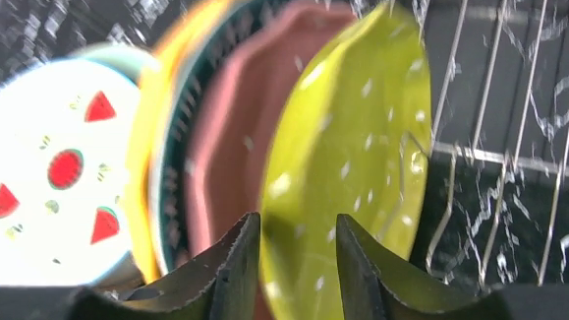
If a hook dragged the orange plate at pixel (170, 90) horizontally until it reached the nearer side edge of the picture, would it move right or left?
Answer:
Left.
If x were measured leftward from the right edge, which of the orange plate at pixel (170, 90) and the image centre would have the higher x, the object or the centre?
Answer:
The object.
